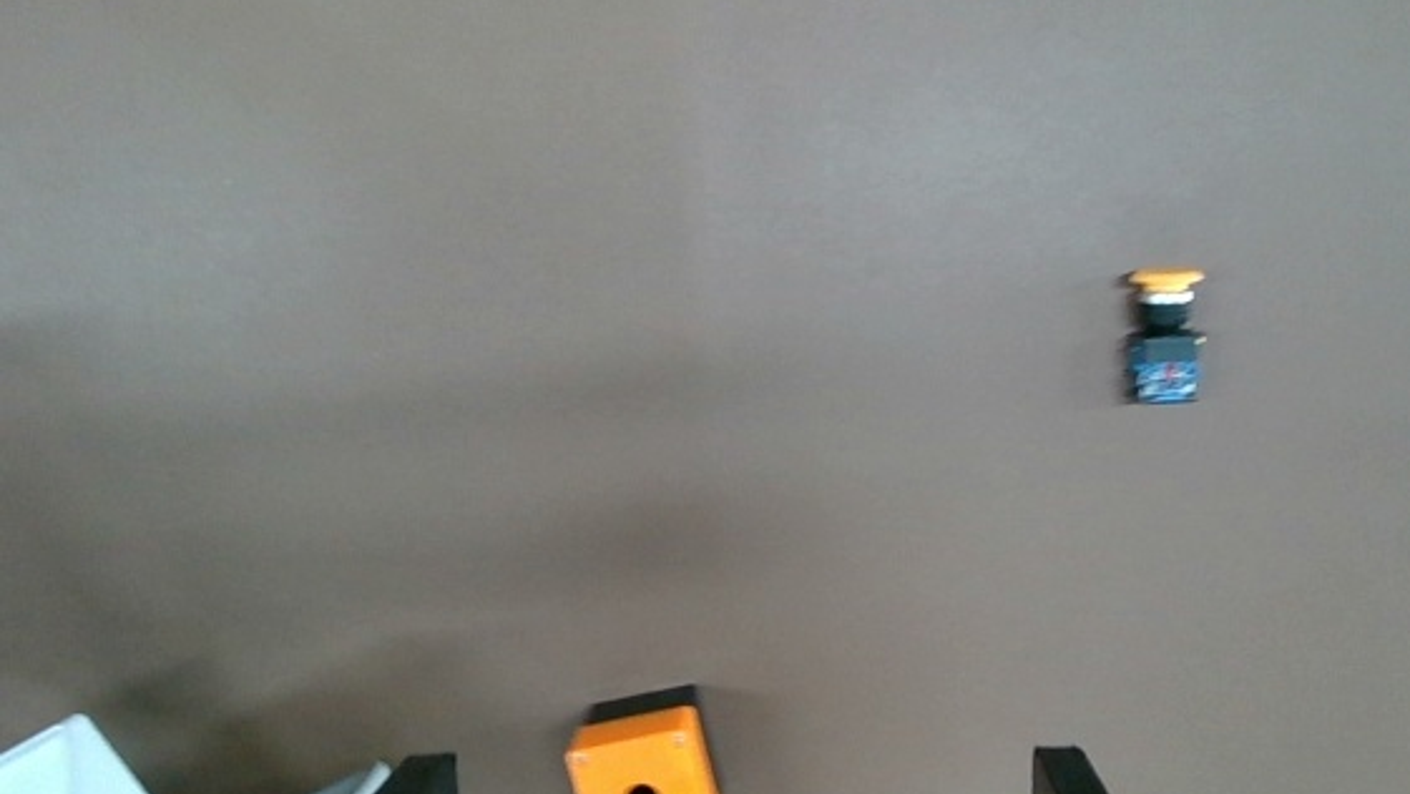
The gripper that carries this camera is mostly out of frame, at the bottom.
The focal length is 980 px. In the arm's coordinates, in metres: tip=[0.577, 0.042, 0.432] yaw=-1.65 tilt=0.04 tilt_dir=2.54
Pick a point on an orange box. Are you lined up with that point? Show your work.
Orange box: pixel (639, 762)
Where the gripper would land: (798, 407)
Error right in the image ≈ -0.093 m
Error up in the image ≈ -0.200 m
Image right, in the arm's axes = (cos(yaw), sin(yaw)) = (cos(-1.65), sin(-1.65)) = (-0.079, -0.997)
Image up, in the arm's axes = (-sin(yaw), cos(yaw)) = (0.997, -0.079)
Move = error right · image right + error up · image up = -0.093 · (-0.079, -0.997) + (-0.200) · (0.997, -0.079) = (-0.192, 0.109) m
Target = tip + move = (0.577, 0.042) + (-0.192, 0.109) = (0.385, 0.151) m
Distance to move = √((-0.192)² + 0.109²) = 0.221 m
Lined up (within 0.02 m)? 0.221 ≥ 0.02, so no
